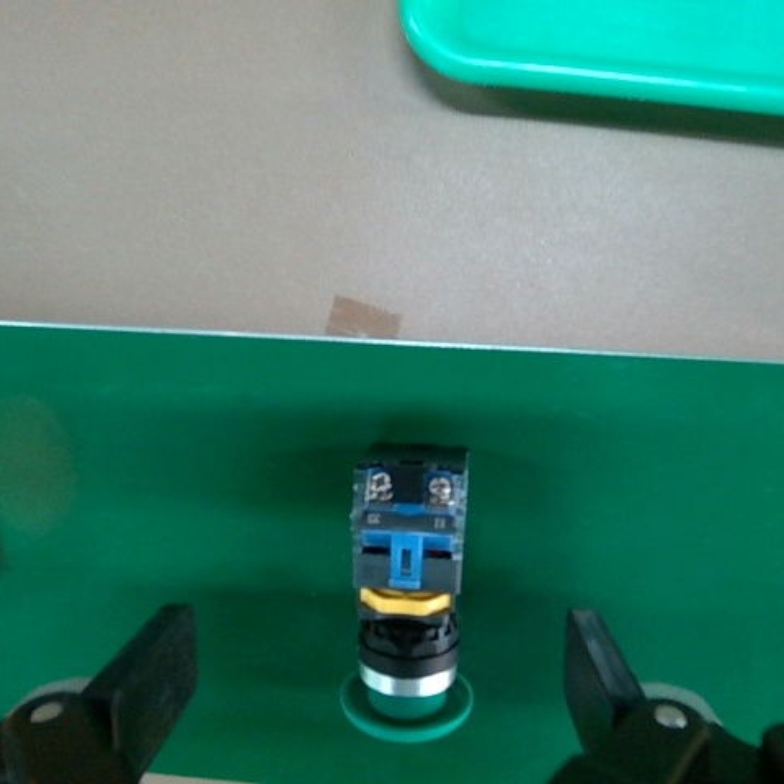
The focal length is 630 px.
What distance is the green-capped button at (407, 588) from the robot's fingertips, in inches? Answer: Roughly 0.5 in
